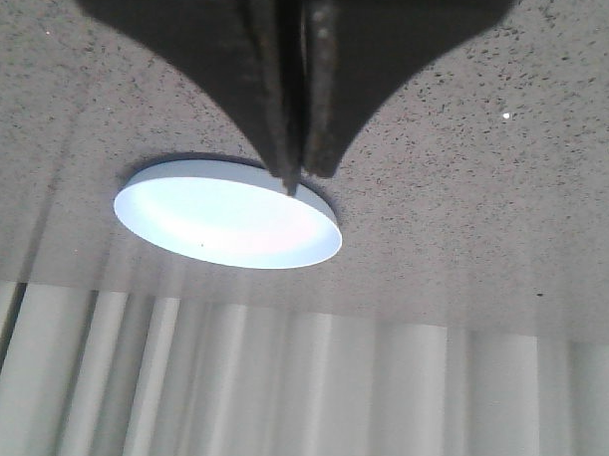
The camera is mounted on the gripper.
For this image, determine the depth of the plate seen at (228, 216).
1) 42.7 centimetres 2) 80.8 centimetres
1
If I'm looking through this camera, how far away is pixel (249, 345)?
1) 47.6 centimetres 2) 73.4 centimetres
2
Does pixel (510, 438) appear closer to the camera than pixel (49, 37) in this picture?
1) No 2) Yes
1
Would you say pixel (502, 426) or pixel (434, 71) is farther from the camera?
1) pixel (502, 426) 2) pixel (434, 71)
1
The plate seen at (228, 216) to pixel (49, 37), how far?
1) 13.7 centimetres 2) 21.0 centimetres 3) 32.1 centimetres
2
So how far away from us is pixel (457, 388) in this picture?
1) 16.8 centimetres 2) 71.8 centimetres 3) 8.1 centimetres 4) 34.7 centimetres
2
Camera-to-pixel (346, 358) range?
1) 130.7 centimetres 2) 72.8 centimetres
2
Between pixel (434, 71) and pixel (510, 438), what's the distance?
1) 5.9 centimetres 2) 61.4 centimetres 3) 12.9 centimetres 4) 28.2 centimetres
2
